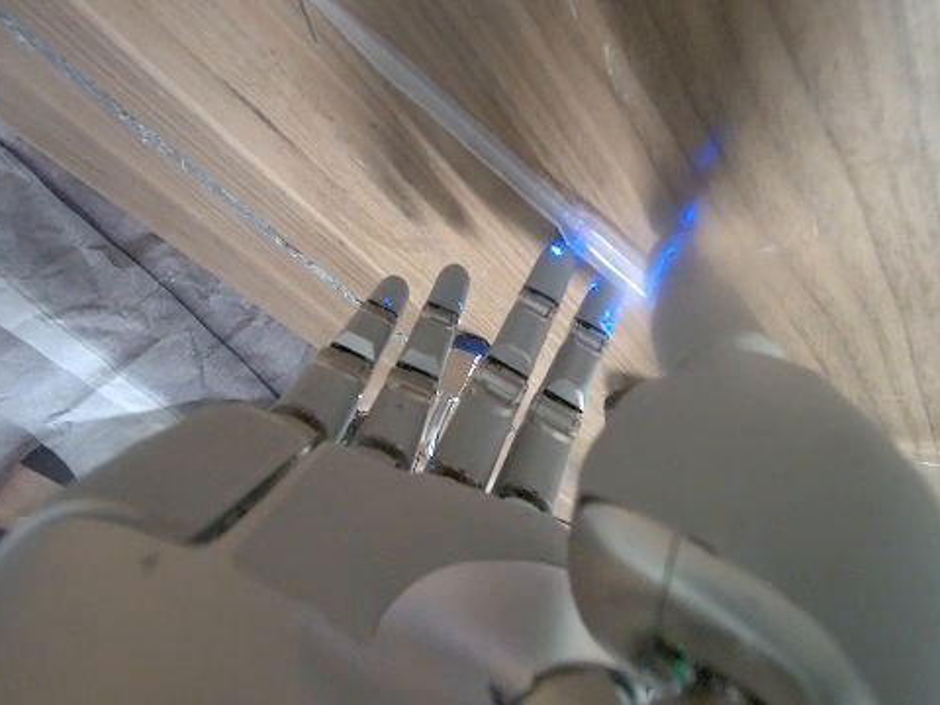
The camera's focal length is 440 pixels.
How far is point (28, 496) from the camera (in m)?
0.431
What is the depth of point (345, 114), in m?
0.164
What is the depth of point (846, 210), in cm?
10.6
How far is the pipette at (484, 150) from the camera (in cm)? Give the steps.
Real size ≈ 12.1 cm
Edge pixels: (343, 35), (644, 281)
Apparent size = √((644 − 343)² + (281 − 35)²) = 389 px
Depth = focal length × real size / apparent size = 440 × 12.1 / 389 = 13.7 cm
